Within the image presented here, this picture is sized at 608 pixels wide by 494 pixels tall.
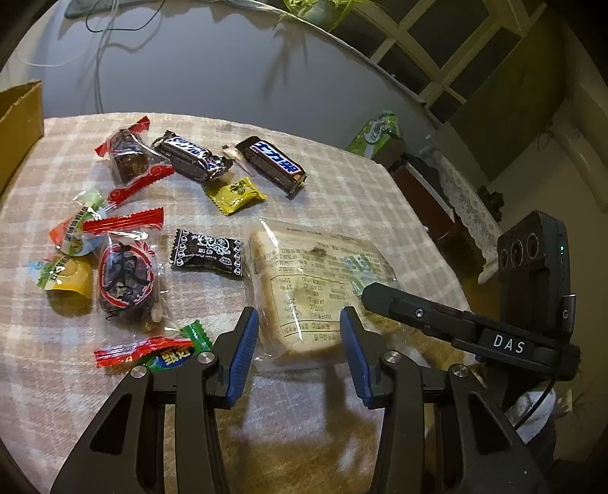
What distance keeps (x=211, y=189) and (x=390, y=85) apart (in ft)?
2.763

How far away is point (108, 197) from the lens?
122mm

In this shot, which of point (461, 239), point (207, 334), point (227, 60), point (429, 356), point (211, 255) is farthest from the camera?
point (461, 239)

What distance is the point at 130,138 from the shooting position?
12.3 cm

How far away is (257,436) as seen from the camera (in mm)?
99

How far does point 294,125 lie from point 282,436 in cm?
82.1

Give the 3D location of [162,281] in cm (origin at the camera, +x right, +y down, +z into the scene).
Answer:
(-8.4, 1.8, 12.5)

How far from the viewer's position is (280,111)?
65.3 centimetres

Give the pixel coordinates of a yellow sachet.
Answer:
(236, 196)

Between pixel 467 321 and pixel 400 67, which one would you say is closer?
pixel 467 321

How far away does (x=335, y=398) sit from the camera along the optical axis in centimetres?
13.4

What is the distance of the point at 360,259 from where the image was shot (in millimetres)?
169

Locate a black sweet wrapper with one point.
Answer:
(207,253)

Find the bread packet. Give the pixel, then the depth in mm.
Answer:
[315, 289], 129 mm

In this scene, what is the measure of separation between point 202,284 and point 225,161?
0.113m

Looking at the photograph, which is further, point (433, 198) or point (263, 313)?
point (433, 198)

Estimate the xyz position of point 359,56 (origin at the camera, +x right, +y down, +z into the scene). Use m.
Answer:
(0.191, -0.623, 0.532)

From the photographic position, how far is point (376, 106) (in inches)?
28.74

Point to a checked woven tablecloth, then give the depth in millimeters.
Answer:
(342,190), 288 millimeters

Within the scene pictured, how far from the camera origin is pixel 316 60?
1.705 ft

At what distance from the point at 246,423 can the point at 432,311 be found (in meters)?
0.119
